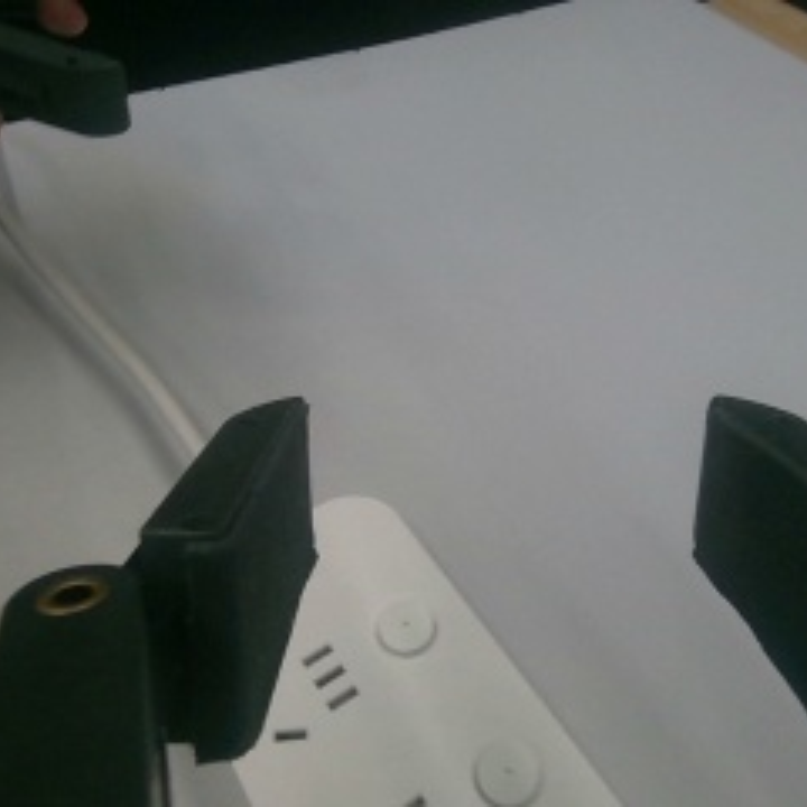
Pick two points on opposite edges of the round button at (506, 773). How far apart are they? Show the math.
Physical span ≈ 1.5 cm
Endpoints: (475, 773), (543, 773)
Apparent span = 543 - 475 = 68 px
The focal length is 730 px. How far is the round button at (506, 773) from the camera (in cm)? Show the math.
Distance from the camera = focal length × physical span / apparent span = 730 × 1.5 / 68 = 16.1 cm
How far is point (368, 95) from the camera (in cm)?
43.7
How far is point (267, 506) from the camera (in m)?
0.078
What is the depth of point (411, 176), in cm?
37.8
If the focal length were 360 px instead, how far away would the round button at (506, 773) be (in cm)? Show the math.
Distance from the camera = focal length × physical span / apparent span = 360 × 1.5 / 68 = 7.9 cm
